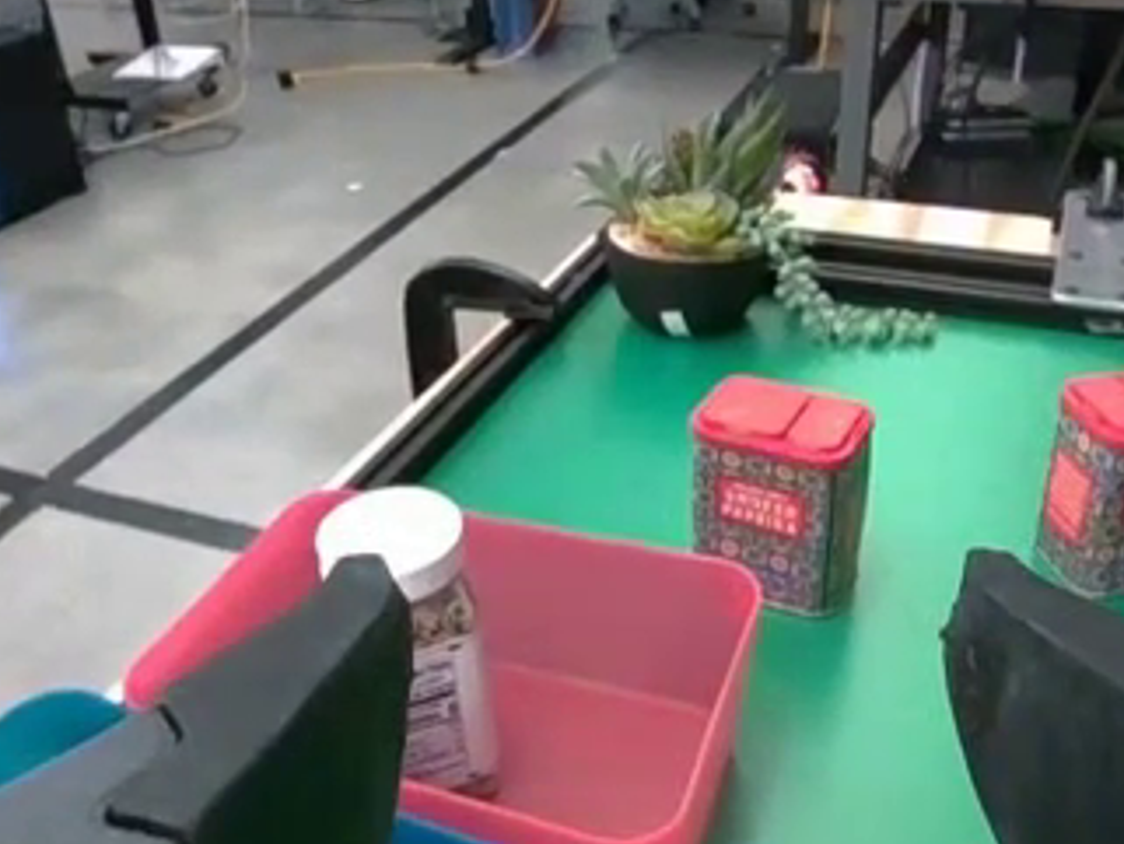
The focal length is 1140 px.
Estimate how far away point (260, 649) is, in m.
0.083
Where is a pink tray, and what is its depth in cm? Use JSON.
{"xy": [618, 621], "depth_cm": 43.8}
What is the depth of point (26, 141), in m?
3.474
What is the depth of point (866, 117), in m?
2.101
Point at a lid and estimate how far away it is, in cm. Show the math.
Location: (400, 523)
Edge pixels: (316, 544), (463, 544)
Apparent size = 463 − 316 = 147 px
Actual size ≈ 4.8 cm
Depth = focal length × actual size / apparent size = 1140 × 4.8 / 147 = 37.2 cm
